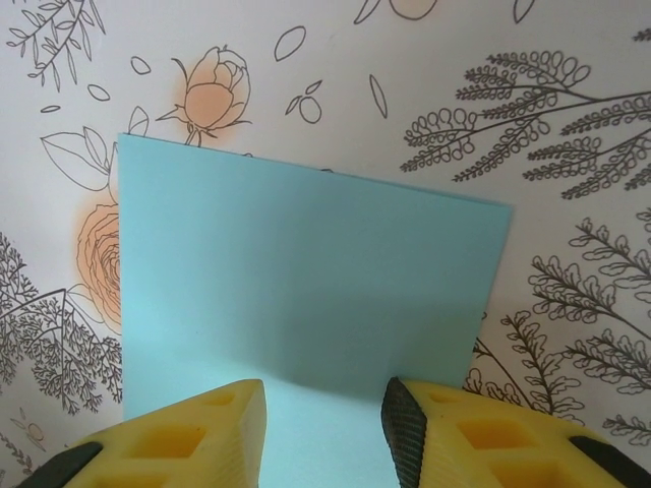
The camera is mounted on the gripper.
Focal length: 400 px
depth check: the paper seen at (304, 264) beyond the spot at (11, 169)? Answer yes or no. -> no
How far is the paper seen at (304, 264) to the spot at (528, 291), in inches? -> 1.8 inches
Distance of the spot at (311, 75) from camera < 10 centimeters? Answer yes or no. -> yes
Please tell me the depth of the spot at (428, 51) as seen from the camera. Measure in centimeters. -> 7.2 centimeters
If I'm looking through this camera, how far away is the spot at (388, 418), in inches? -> 3.6 inches
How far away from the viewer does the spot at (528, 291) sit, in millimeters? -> 76 millimeters
